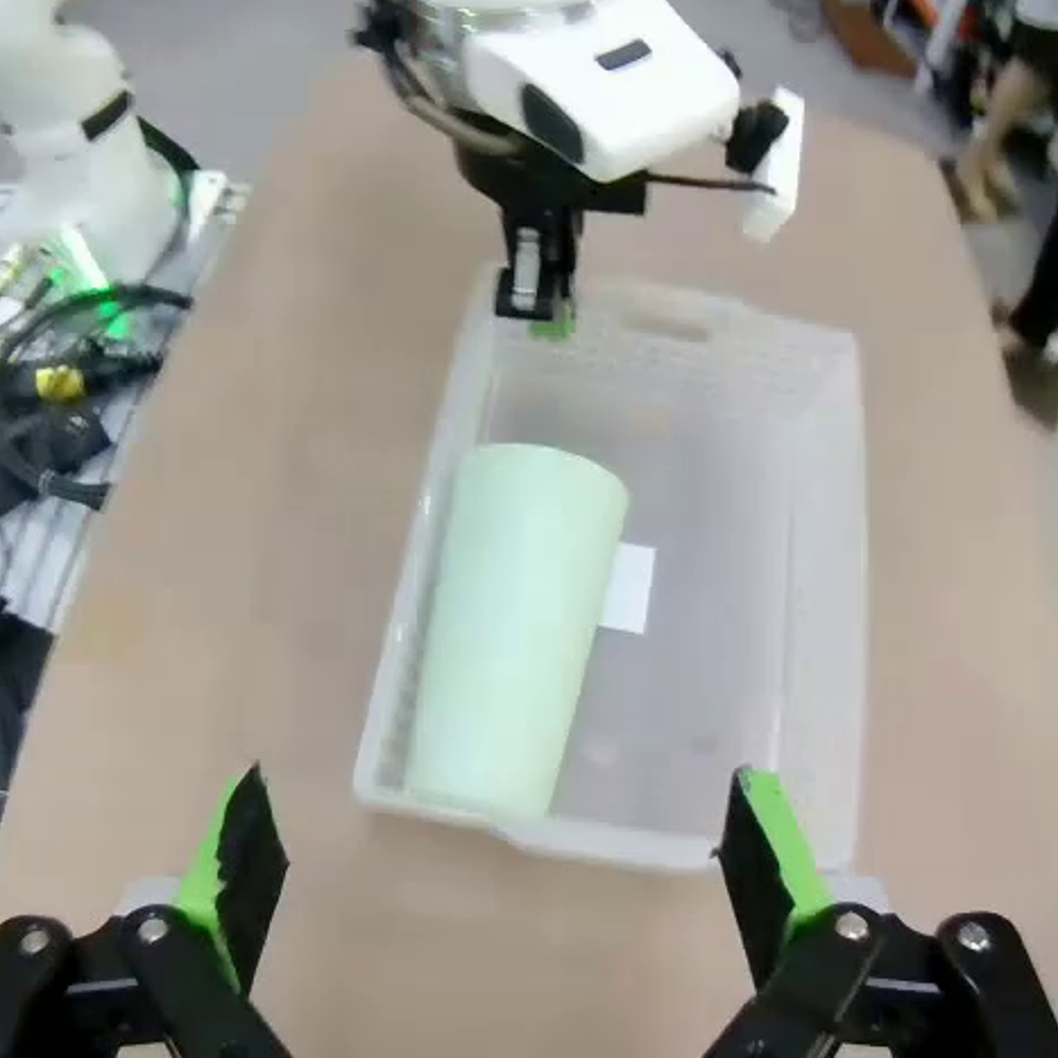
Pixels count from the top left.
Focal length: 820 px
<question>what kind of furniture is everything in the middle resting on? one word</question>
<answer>Table</answer>
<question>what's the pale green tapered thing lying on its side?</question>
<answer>It looks like a tall plastic cup or tumbler.</answer>
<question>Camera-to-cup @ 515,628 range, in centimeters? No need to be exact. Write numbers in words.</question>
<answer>thirty-three centimetres</answer>
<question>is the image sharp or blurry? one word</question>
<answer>Blurry</answer>
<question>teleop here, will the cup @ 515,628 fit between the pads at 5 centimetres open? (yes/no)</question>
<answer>no</answer>
